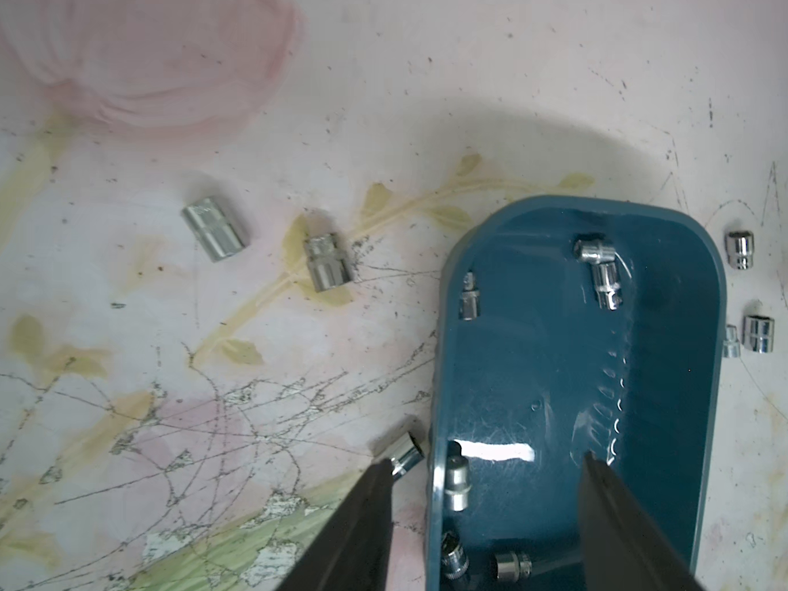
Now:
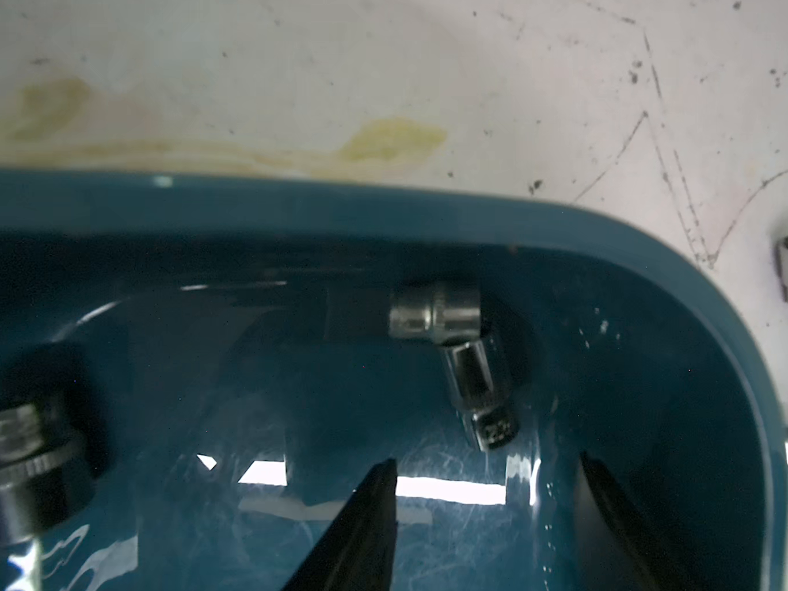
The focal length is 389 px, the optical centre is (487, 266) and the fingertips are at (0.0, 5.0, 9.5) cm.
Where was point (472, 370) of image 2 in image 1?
[612, 274]
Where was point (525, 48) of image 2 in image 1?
[627, 144]
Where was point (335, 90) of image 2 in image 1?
[557, 160]
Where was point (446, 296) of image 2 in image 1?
[602, 242]
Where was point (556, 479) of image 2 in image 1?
[633, 331]
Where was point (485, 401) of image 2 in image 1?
[615, 286]
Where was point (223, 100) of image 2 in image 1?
[521, 163]
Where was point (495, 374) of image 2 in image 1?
[618, 277]
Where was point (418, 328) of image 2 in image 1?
[593, 255]
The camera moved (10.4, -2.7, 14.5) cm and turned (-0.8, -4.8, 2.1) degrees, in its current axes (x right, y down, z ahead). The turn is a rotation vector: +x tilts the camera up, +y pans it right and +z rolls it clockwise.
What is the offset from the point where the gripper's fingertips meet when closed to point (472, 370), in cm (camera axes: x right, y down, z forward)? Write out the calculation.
Same point in image 1: (612, 274)
Lens distortion: small
Corrected for the turn = (612, 274) rotated by (0.8, 4.8, -2.1) degrees = (649, 263)
Shift in x = 649 - 472 = 177 px
Pixels from centre = 649 - 487 = 162 px
Depth = (focal length * move right - pixels from centre * move ahead) / shift = (389 * 10.4 - 162 * 14.5) / 177 = (4045.6 - 2349) / 177 = 1696.6 / 177 = 9.6 cm
Right of the camera ~ -0.4 cm
Down from the camera ~ 2.4 cm
From the fingertips = (right, down, depth) - fingertips = (-0.4, 2.4, 9.6) - (0.0, 5.0, 9.5) = (-0.4, -2.6, 0.1) cm
Between the fingers? no
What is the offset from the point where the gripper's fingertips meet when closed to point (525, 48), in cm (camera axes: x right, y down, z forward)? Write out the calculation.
Same point in image 1: (627, 144)
Lens distortion: small
Corrected for the turn = (627, 144) rotated by (0.8, 4.8, -2.1) degrees = (661, 128)
Shift in x = 661 - 525 = 136 px
Pixels from centre = 661 - 487 = 174 px
Depth = (focal length * move right - pixels from centre * move ahead) / shift = (389 * 10.4 - 174 * 14.5) / 136 = (4045.6 - 2523) / 136 = 1522.6 / 136 = 11.2 cm
Right of the camera ~ 1.1 cm
Down from the camera ~ -5.9 cm
From the fingertips = (right, down, depth) - fingertips = (1.1, -5.9, 11.2) - (0.0, 5.0, 9.5) = (1.1, -10.9, 1.7) cm
Between the fingers? no
